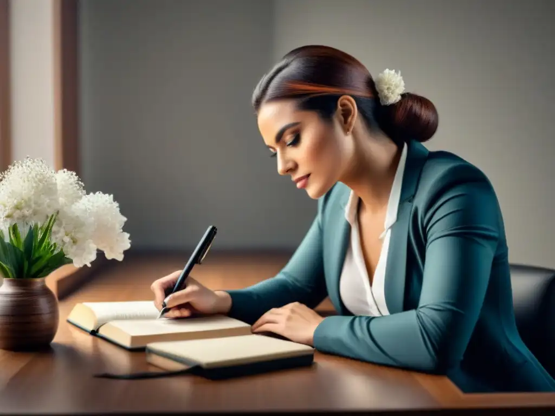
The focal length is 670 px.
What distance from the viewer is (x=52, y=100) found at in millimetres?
2248

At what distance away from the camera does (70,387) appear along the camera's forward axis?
34.4 inches

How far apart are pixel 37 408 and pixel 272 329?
1.58ft

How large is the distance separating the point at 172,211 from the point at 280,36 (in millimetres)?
880

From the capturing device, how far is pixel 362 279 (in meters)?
1.39

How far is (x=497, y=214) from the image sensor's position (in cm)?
124

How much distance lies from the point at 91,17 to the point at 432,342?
2.23 meters

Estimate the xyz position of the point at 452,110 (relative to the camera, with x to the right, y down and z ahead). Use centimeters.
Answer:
(75, -42, 288)

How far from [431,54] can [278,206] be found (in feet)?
3.04

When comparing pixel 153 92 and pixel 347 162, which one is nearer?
pixel 347 162

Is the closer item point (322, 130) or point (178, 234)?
point (322, 130)

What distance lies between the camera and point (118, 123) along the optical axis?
2.80 metres

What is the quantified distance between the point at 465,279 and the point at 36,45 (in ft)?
5.62

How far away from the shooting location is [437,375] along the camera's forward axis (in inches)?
38.1

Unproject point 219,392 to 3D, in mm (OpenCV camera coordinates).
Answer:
(-73, 232, 840)

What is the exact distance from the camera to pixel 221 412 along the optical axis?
0.77 meters

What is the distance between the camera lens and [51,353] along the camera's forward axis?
1.08m

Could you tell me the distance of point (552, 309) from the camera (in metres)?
1.46

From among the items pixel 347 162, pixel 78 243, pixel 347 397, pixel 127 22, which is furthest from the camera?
pixel 127 22

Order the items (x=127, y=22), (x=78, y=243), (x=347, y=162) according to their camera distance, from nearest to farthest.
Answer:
(x=78, y=243), (x=347, y=162), (x=127, y=22)

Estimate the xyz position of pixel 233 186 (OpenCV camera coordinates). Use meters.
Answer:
(-0.19, -0.09, 2.86)

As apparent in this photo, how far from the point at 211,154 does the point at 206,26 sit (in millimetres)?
539
